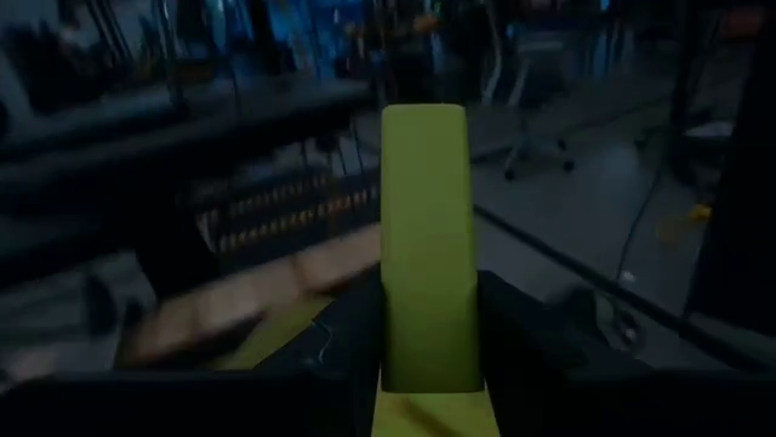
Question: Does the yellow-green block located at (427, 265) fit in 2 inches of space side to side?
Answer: yes

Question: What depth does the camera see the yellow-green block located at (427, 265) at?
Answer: Its depth is about 10.0 centimeters.

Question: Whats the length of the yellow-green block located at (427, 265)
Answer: I'd put the yellow-green block located at (427, 265) at 7.5 centimeters.

